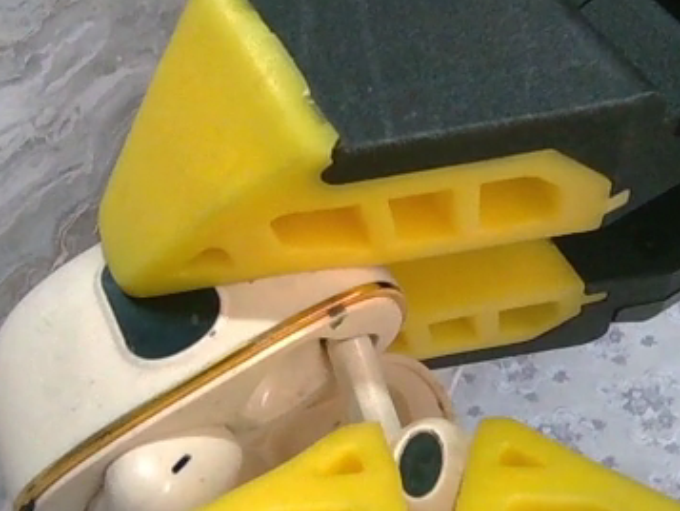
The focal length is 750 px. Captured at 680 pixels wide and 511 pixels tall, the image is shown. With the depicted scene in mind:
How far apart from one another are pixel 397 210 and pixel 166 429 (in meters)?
0.037

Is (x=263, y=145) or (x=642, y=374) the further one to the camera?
(x=642, y=374)

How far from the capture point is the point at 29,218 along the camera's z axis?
297 millimetres

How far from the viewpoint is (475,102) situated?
0.249ft

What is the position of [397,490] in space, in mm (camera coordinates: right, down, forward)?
(6, 24, 77)

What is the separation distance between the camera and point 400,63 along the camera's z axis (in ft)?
0.263

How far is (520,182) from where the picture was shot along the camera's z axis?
0.292ft

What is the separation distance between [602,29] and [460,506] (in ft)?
0.183

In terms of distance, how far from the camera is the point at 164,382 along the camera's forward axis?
0.091 metres

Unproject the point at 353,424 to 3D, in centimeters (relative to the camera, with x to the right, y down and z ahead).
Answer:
(0.2, 2.2, 10.0)

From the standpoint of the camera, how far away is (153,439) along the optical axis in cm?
9.2

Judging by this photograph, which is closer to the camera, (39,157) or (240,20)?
(240,20)

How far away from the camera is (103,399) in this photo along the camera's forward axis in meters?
0.091

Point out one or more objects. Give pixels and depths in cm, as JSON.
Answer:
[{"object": "charging case", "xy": [61, 389], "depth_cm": 9.4}]

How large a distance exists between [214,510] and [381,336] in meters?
0.037

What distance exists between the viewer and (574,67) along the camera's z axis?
7.6cm

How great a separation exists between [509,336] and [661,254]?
0.093 feet

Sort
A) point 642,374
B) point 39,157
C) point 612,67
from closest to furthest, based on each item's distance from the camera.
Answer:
point 612,67
point 39,157
point 642,374
